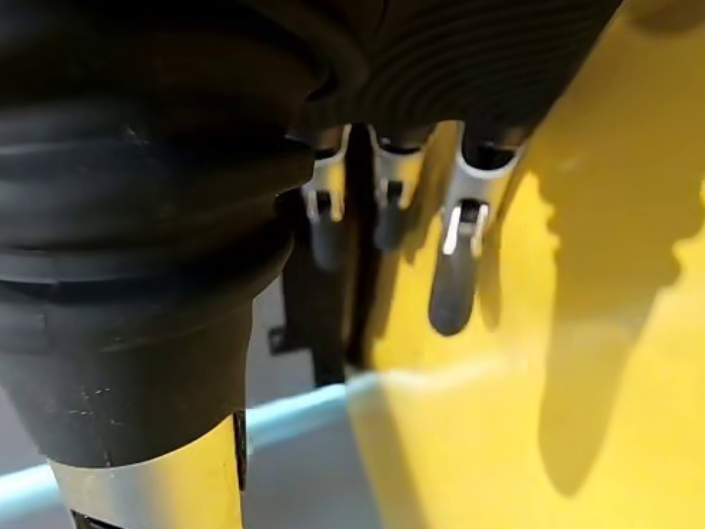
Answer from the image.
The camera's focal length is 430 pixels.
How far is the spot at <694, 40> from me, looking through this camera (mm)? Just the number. 92
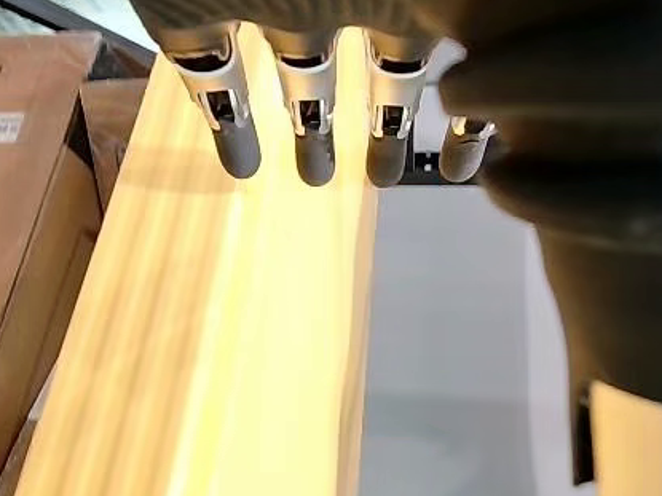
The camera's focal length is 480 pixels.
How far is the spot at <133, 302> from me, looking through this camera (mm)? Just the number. 151
